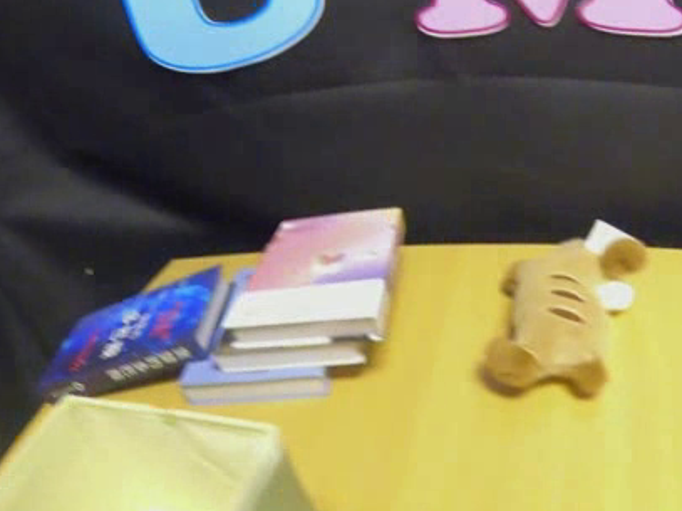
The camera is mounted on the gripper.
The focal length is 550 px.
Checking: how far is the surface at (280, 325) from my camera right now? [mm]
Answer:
Its depth is about 515 millimetres.
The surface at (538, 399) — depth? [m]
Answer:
About 0.46 metres.
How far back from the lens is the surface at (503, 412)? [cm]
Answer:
It's roughly 46 centimetres from the lens.
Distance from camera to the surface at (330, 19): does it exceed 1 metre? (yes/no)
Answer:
No.
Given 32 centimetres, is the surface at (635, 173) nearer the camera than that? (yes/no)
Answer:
No.
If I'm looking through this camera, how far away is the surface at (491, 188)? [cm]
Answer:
The camera is 76 centimetres from the surface at (491, 188).
